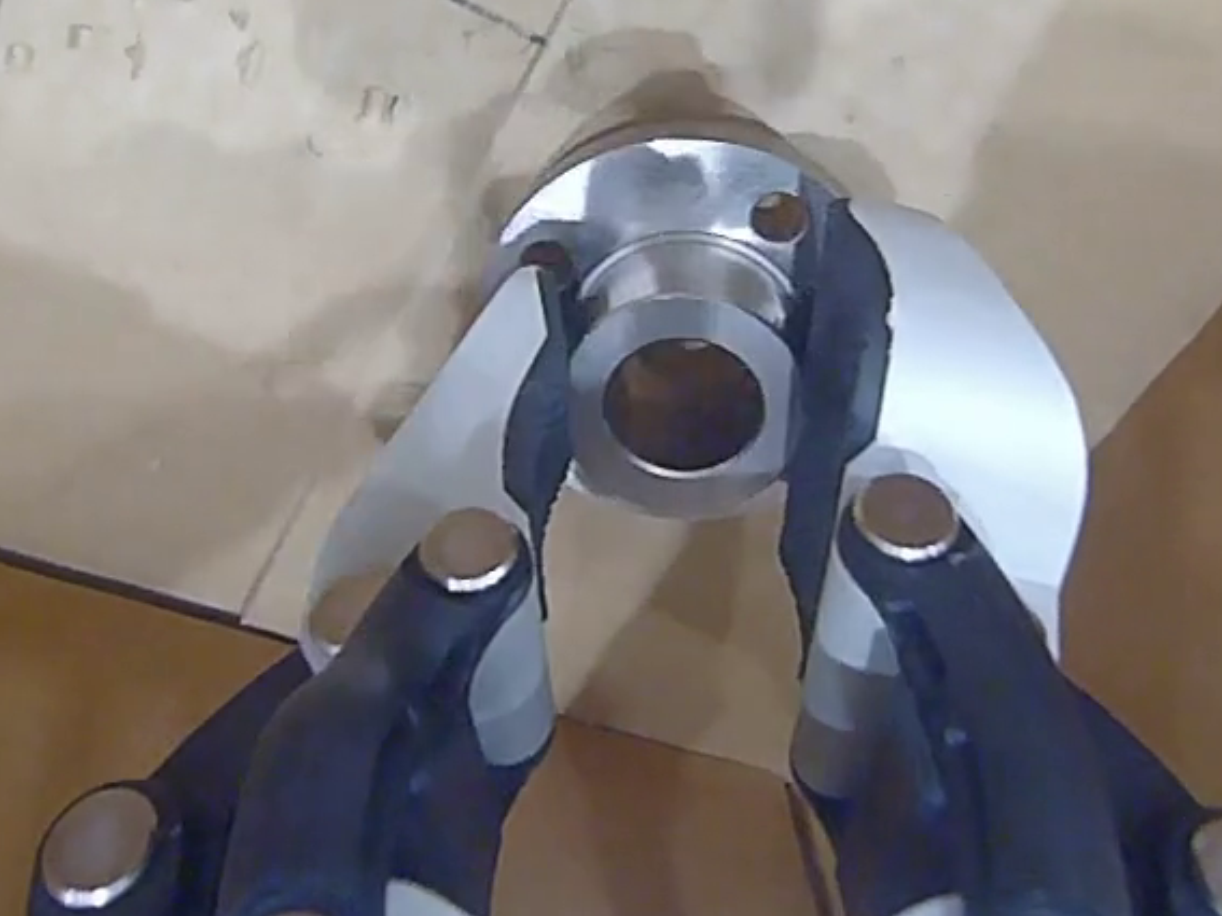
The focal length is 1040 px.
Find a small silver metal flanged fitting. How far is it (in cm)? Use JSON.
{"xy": [679, 395], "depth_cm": 12.9}
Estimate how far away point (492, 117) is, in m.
0.138
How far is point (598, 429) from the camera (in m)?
0.127
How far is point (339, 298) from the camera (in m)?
0.148
